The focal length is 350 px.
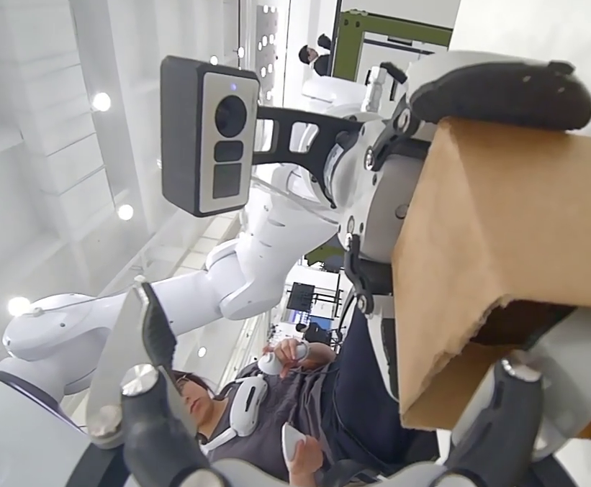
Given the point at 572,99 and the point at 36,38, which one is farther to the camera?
the point at 36,38

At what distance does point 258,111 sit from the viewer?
0.627 ft

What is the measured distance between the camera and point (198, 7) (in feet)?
20.05

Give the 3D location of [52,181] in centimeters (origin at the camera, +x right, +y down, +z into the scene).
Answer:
(-303.4, -77.0, 459.4)

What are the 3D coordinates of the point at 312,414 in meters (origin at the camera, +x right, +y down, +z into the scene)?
(0.037, 0.448, 0.876)

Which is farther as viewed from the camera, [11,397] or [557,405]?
[11,397]

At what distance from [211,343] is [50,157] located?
11.514 ft

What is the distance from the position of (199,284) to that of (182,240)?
253.64 inches

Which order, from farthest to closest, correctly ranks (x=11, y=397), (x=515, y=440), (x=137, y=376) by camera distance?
(x=11, y=397) → (x=137, y=376) → (x=515, y=440)

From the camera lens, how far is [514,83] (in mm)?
97

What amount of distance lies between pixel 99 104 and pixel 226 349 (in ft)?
13.58

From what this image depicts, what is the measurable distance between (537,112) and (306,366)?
3.309ft

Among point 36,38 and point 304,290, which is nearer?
point 36,38

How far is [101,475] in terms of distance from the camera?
7.3 cm

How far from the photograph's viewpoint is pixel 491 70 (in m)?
0.10

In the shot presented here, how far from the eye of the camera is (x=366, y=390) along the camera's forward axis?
67.4cm

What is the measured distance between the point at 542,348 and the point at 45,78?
5.60m

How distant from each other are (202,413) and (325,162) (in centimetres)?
98.5

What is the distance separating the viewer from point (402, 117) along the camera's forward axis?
0.14 m

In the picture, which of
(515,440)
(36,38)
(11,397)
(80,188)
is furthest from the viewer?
(80,188)

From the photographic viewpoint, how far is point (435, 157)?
11.4cm

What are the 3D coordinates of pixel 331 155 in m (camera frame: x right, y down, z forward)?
(0.021, -0.056, 0.219)

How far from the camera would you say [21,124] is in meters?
4.37
